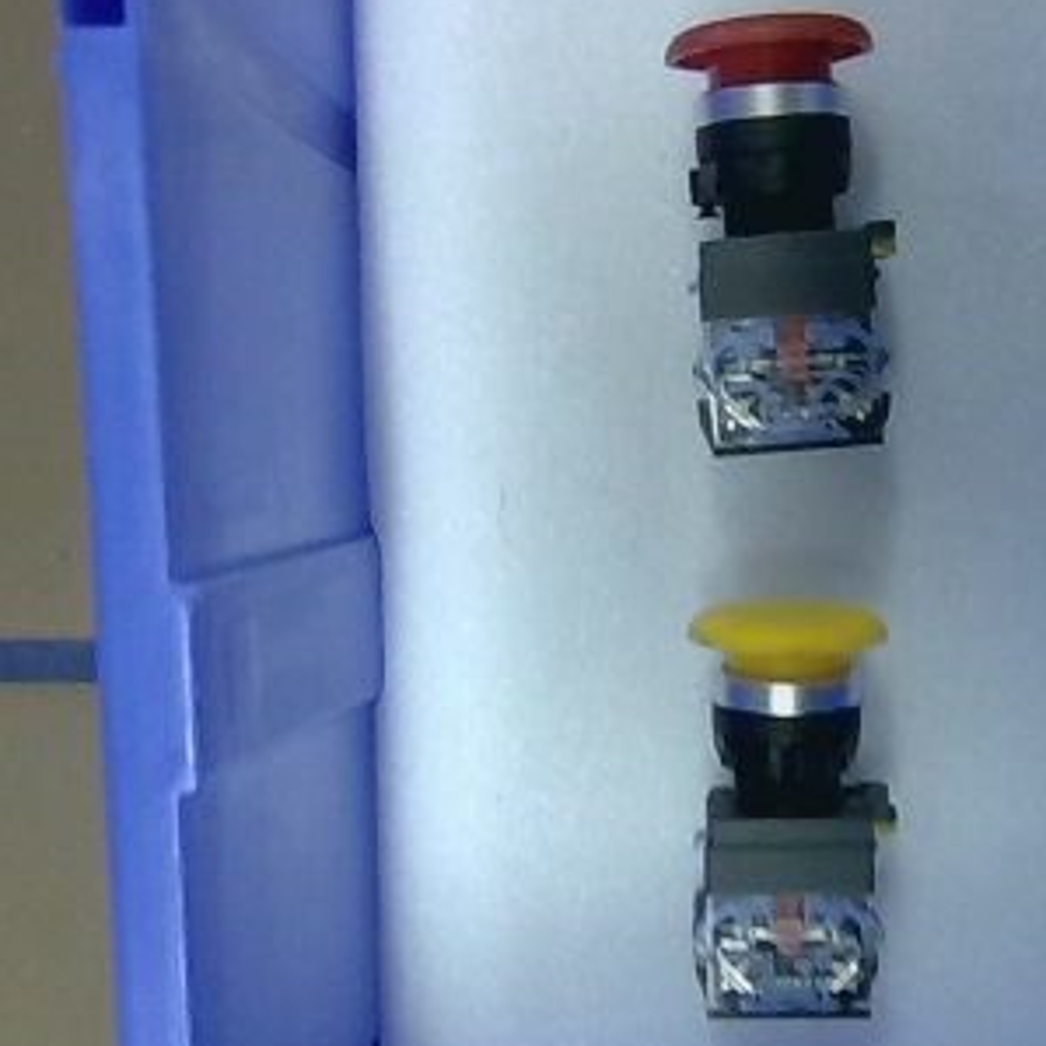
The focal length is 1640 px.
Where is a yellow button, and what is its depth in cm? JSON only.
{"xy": [795, 641], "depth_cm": 30.9}
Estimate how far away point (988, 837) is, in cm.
33.7
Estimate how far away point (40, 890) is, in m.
0.38
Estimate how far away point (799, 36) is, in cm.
28.5
